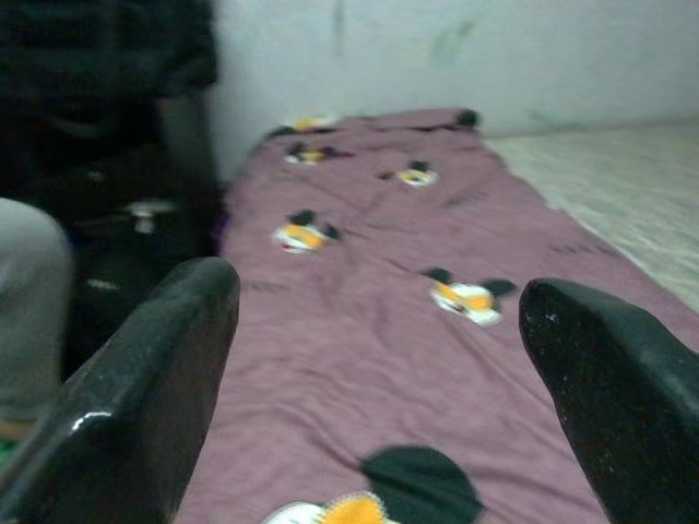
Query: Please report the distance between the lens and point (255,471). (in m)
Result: The camera is 0.419 meters from point (255,471).
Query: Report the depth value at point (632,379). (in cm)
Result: Close to 6.5 centimeters.
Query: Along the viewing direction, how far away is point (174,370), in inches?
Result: The camera is 2.6 inches from point (174,370).
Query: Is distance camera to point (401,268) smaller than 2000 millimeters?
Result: Yep
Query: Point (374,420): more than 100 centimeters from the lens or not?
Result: Nope
